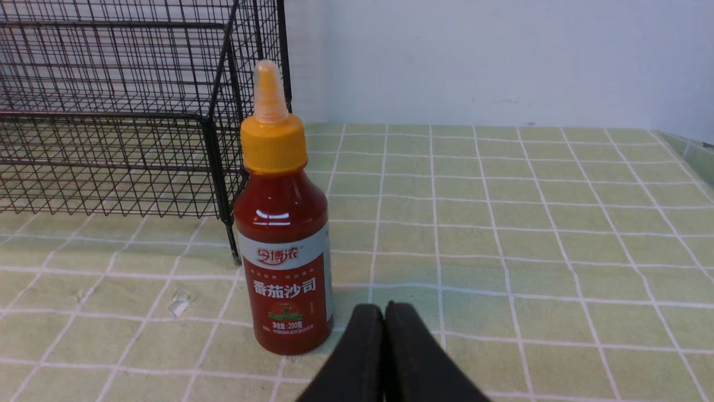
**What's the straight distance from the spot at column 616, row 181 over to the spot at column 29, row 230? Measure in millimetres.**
536 millimetres

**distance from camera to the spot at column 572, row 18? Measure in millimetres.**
523 millimetres

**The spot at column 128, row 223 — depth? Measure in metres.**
0.441 metres

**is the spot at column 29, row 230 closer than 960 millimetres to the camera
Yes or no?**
yes

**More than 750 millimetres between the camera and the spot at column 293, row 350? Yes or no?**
no

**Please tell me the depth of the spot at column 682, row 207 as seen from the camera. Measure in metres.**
0.455 metres

